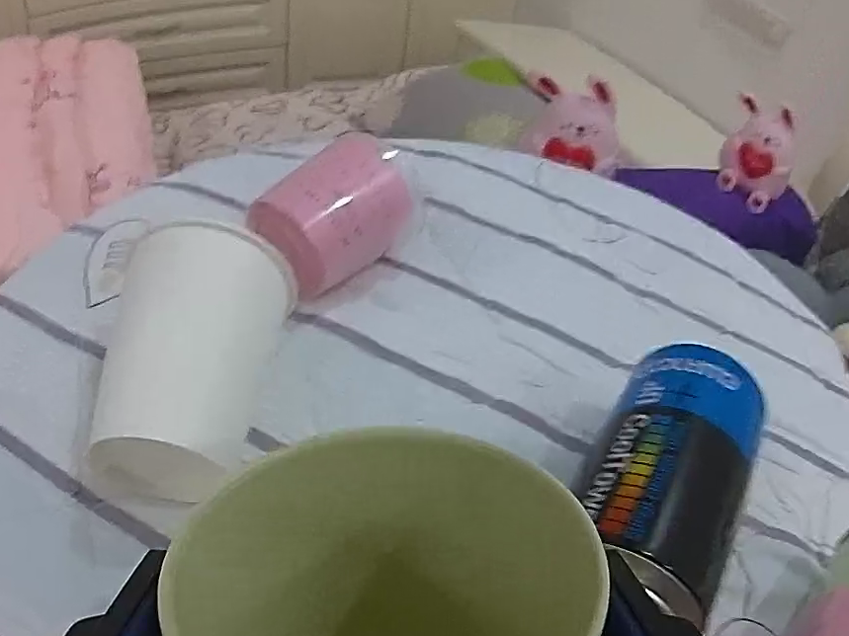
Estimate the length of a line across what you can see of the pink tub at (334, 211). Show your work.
Actual size ≈ 5.9 cm
Edge pixels: (302, 164), (373, 263)
Size in the image = √((373 − 302)² + (263 − 164)²) = 122 px
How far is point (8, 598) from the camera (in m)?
0.182
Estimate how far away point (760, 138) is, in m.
0.682
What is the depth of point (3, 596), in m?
0.183
